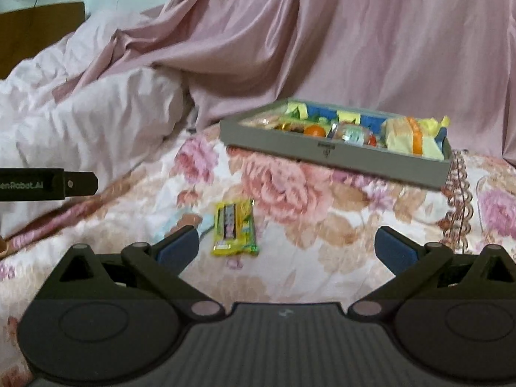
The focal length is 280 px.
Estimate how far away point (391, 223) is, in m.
0.345
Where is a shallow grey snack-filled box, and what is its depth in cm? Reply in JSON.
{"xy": [332, 155], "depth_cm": 35.7}
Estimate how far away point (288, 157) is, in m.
0.404
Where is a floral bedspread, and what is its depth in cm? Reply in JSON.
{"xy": [321, 238], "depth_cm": 33.5}
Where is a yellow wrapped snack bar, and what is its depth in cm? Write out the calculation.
Location: (234, 227)
Endpoints: (213, 228), (254, 227)
Span in pixels = √((254 − 213)² + (228 − 227)²) = 41 px
Real span ≈ 5.4 cm
Distance from the camera = focal length × real span / span in pixels = 280 × 5.4 / 41 = 36.9 cm
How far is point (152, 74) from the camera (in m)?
0.454
